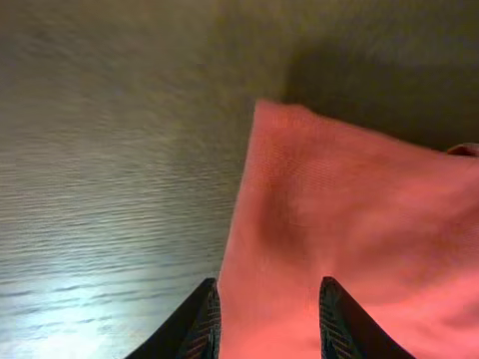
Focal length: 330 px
Q1. is the gripper right of the red cloth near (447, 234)
Answer yes or no.
A1. no

Q2. How far does the TCP still need to travel forward to reach the level of the red cloth?
A2. Close to 5.6 cm.

